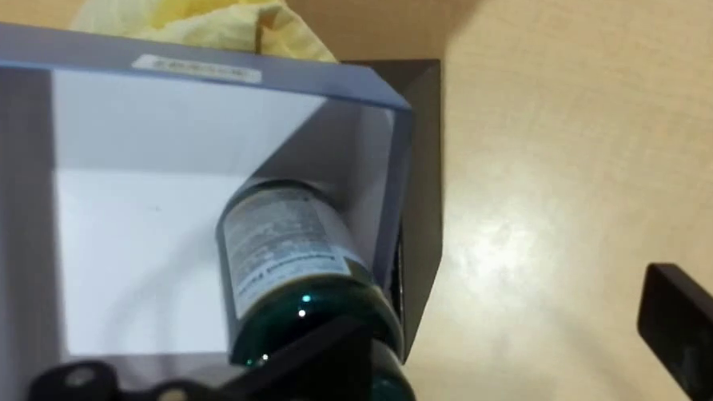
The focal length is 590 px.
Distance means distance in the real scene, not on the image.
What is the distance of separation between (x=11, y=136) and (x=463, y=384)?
0.972 feet

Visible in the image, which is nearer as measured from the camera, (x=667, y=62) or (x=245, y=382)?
(x=245, y=382)

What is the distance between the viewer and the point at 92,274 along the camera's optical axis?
0.736 feet

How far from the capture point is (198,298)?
0.231 meters

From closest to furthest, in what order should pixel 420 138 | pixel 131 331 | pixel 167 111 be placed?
pixel 167 111 < pixel 131 331 < pixel 420 138

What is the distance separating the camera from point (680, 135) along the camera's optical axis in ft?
0.969

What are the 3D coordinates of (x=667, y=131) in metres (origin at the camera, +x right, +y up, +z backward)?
(0.159, 0.035, -0.296)

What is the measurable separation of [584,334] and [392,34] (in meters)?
0.208

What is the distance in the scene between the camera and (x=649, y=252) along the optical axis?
318 millimetres

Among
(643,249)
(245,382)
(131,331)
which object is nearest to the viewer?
(245,382)

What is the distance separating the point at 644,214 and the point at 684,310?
0.194 metres

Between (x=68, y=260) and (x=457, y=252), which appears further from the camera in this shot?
(x=457, y=252)

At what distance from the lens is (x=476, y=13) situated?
304mm

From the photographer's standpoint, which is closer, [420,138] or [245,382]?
[245,382]

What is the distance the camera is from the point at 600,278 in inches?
13.02

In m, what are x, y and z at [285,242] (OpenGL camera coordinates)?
(-0.020, -0.012, -0.168)

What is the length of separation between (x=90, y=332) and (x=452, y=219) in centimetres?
20.0

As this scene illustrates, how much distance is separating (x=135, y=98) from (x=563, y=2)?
208mm

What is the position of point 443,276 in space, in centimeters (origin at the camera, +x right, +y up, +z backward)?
(5.4, -4.7, -35.8)

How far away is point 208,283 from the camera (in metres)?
0.229

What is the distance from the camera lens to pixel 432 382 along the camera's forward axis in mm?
386

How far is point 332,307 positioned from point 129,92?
0.348ft

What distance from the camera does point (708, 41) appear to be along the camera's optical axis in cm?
27.9
